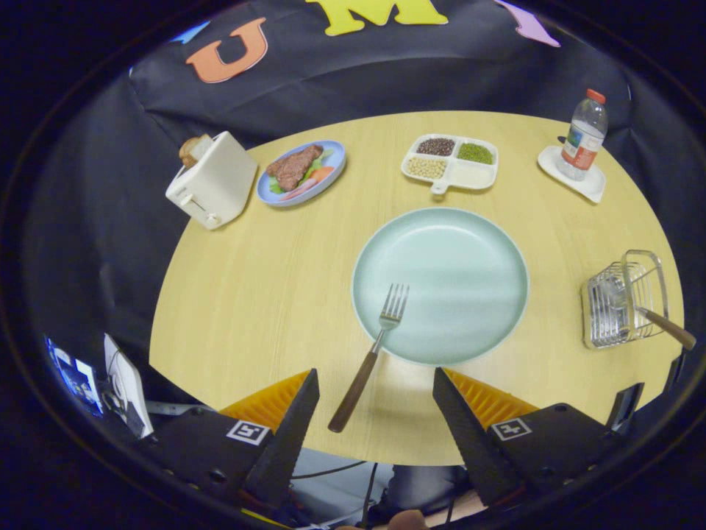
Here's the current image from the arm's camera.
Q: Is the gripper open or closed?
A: It is open.
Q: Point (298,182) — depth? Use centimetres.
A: 44
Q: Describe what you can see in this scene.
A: A light wooden table is set with a pale green plate, a fork, a toaster, a plate of meat, a divided dish of beans, a bottle and a wire basket. Black gripper jaws with orange inner pads reach in from the bottom. A dark cloth with large colourful letters hangs behind the table.
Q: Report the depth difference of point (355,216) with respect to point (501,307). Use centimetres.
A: 14
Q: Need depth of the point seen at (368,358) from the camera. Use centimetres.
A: 21
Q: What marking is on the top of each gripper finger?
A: Each finger has a small black and white square marker on it.
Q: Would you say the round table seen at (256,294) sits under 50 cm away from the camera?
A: yes
